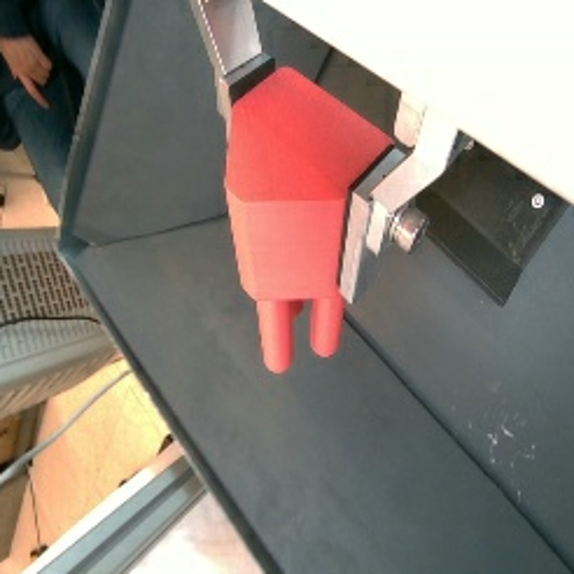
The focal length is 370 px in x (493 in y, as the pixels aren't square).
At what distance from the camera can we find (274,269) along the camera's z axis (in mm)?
127

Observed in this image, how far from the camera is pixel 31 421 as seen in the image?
226.1 centimetres

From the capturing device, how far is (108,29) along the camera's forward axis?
0.38 metres

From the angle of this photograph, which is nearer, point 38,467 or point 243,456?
point 243,456

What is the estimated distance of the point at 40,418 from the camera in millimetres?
2264

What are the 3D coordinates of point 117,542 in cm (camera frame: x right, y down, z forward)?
(-16.4, 18.7, 34.8)

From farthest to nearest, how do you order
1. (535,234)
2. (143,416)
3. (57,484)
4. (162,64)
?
1. (57,484)
2. (143,416)
3. (162,64)
4. (535,234)

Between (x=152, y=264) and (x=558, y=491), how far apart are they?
49.0 cm

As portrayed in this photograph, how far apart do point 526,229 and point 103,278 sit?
47.6 cm

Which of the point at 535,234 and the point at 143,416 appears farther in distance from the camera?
the point at 143,416

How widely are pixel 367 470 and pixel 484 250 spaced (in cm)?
20.6

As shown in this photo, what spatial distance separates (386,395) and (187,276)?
0.26m

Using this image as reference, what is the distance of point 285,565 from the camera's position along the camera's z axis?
1.155 ft

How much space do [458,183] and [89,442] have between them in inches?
86.73

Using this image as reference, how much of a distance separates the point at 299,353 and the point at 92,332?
981mm

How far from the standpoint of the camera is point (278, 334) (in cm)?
16.1

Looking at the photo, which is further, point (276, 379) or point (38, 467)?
point (38, 467)

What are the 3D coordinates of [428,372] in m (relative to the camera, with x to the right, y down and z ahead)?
(0.160, 0.073, 0.411)

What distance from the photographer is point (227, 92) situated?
127 millimetres

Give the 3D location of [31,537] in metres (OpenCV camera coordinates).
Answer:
(-1.808, 1.333, 2.531)

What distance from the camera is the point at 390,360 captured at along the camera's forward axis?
1.412ft

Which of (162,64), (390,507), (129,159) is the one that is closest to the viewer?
(390,507)

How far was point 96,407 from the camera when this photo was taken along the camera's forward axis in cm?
193.3
